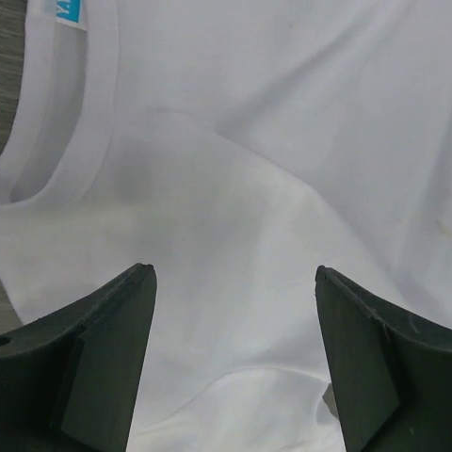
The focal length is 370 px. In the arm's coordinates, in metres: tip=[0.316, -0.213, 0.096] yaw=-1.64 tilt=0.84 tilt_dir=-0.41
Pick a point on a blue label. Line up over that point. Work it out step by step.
Blue label: at (65, 13)
Going straight down, the gripper lands at: (192, 247)
Error right in the image ≈ -0.062 m
Error up in the image ≈ 0.116 m
Image right, in the arm's axes = (cos(yaw), sin(yaw)) = (cos(-1.64), sin(-1.64)) = (-0.069, -0.998)
Image up, in the arm's axes = (-sin(yaw), cos(yaw)) = (0.998, -0.069)
Move = error right * image right + error up * image up = -0.062 * (-0.069, -0.998) + 0.116 * (0.998, -0.069) = (0.120, 0.054) m
New position = tip + move = (0.316, -0.213) + (0.120, 0.054) = (0.436, -0.159) m
Length of the move = sqrt(0.120^2 + 0.054^2) = 0.132 m
Lined up to begin with (within 0.02 m)? 0.132 >= 0.02, so no
